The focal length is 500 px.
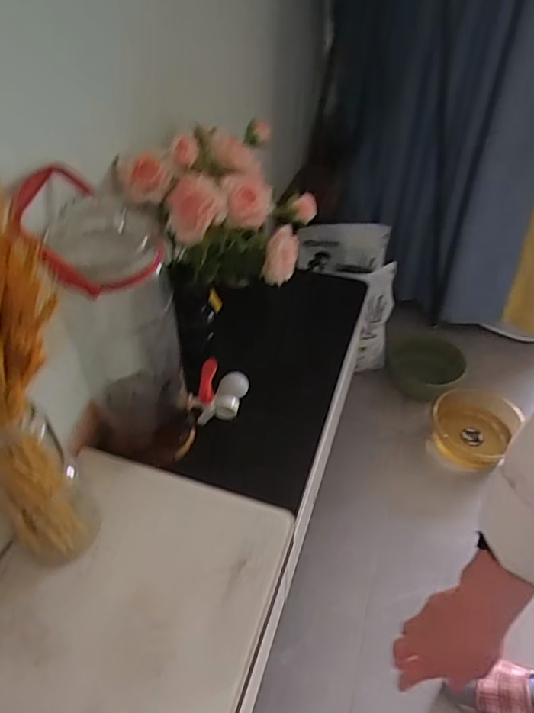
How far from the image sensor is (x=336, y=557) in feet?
3.400

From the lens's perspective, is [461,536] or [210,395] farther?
[461,536]

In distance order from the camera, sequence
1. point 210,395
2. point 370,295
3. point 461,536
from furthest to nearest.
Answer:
point 370,295 → point 461,536 → point 210,395

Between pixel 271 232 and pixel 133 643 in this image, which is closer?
pixel 133 643

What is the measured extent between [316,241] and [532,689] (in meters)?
1.038

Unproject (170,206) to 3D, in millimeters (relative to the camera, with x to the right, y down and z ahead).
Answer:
(-126, -196, 660)

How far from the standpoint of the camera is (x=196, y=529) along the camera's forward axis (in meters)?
0.640

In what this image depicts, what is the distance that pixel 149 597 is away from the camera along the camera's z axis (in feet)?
1.917

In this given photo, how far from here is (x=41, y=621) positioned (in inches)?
21.83

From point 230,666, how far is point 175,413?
30.8 cm

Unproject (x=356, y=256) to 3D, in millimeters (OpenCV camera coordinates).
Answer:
(248, -278, 1397)

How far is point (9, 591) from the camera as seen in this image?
1.878 ft

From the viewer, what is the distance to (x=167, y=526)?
0.640 metres

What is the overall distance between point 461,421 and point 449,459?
0.347 ft

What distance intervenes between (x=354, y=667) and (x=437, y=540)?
1.088ft

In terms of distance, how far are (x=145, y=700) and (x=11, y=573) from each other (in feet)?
0.693

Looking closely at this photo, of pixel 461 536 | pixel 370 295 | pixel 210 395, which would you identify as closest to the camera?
pixel 210 395

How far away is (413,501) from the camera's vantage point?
1.153 metres

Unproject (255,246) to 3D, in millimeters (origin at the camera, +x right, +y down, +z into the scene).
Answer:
(-18, -165, 755)

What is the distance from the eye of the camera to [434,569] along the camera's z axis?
3.412ft

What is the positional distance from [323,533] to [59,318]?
29.10 inches

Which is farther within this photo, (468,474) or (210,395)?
(468,474)

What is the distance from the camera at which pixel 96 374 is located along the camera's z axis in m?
0.650
